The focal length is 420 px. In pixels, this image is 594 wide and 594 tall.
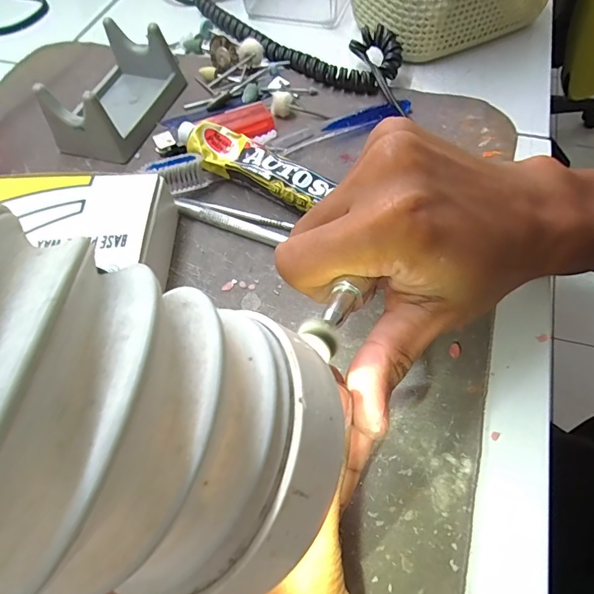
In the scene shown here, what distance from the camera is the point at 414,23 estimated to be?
0.313m

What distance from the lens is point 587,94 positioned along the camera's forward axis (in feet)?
4.268

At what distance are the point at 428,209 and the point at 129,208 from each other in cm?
15.8

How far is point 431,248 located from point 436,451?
0.303ft

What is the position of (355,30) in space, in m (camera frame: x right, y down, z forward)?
(0.052, -0.229, 0.379)

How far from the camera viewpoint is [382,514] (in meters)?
0.162

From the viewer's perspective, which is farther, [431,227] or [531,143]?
[531,143]

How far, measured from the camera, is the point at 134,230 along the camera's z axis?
21.9 centimetres

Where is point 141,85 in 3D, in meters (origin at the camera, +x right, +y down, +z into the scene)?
(-0.115, -0.156, 0.336)

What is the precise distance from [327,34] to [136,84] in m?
0.168

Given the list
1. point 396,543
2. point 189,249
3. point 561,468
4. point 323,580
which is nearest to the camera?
point 323,580

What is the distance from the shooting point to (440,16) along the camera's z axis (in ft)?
1.009

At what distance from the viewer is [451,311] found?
0.508 ft

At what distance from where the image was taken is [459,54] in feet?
1.123

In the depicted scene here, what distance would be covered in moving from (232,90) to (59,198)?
15.9 cm

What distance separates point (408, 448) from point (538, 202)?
12.0cm

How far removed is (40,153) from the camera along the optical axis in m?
0.311

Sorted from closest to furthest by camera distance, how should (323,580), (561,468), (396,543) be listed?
(323,580)
(396,543)
(561,468)

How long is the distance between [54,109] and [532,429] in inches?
12.97

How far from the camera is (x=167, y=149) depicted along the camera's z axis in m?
0.287

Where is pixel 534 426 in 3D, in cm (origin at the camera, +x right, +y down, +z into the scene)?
(10.9, 5.9, 17.9)

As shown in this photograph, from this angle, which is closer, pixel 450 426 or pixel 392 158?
pixel 392 158
